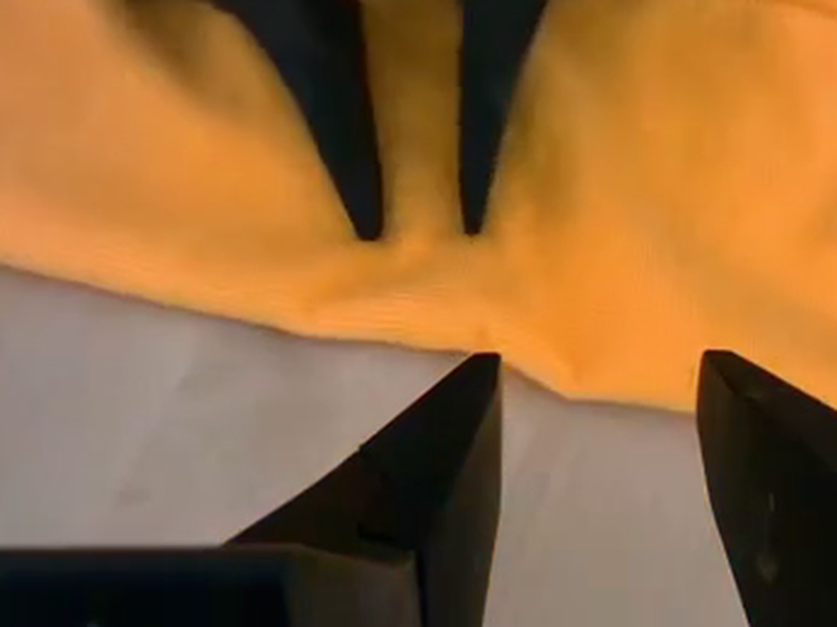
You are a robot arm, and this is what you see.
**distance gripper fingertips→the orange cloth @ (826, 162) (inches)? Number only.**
6.2

